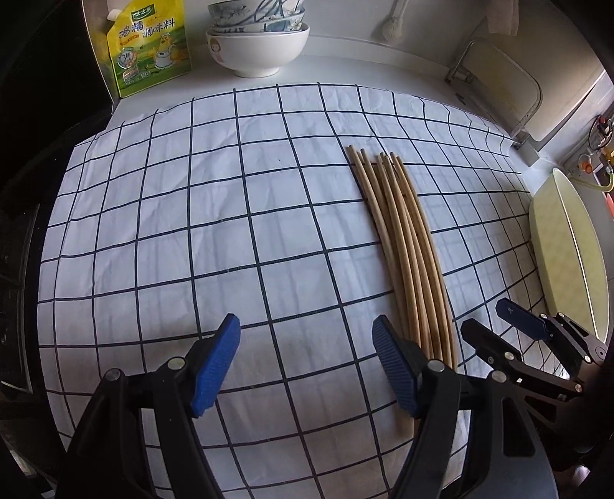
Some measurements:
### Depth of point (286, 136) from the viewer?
20.1 cm

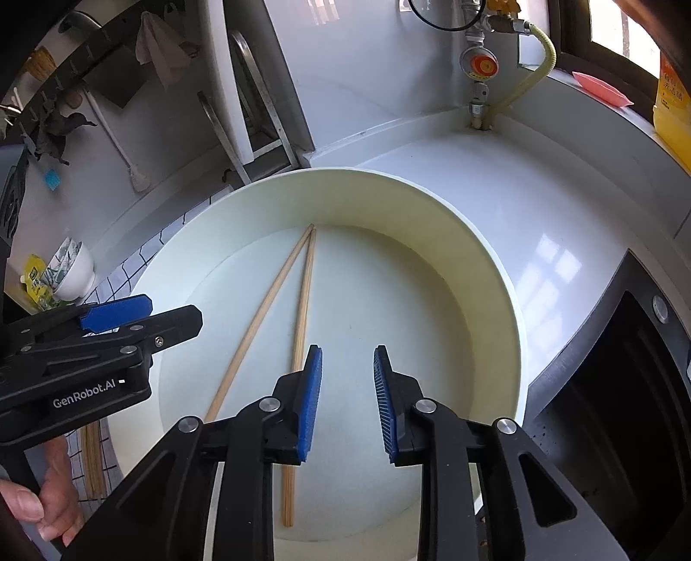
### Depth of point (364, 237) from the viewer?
22.4 cm

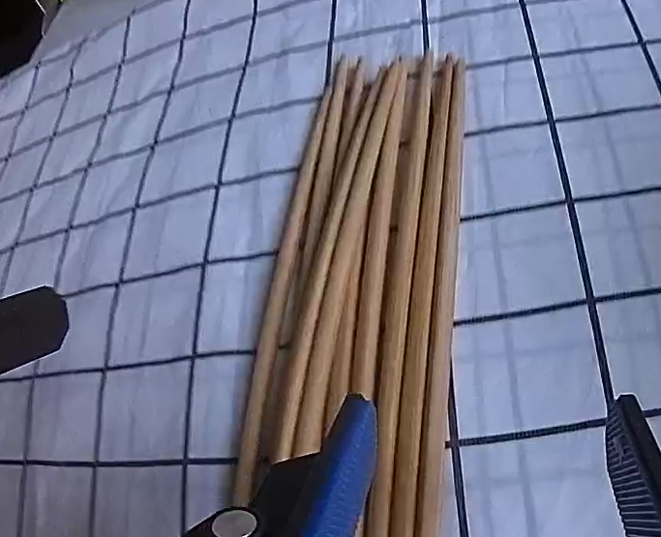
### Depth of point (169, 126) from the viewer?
29.4 cm

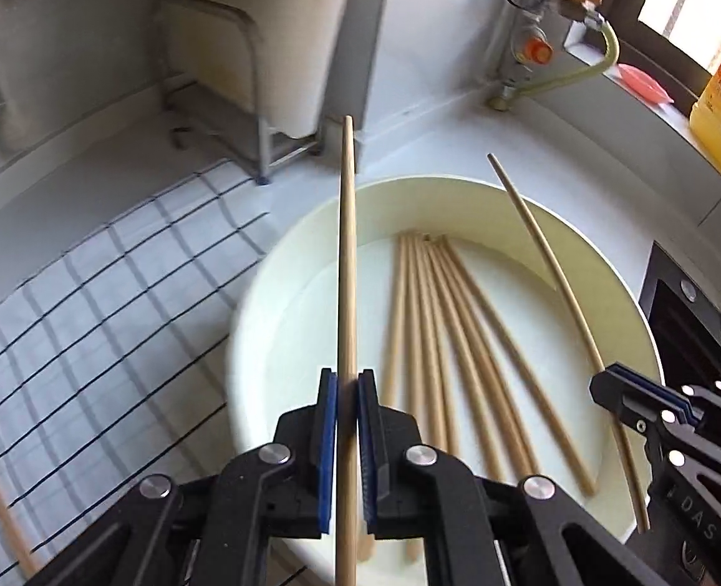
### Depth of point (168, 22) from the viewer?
29.6 cm

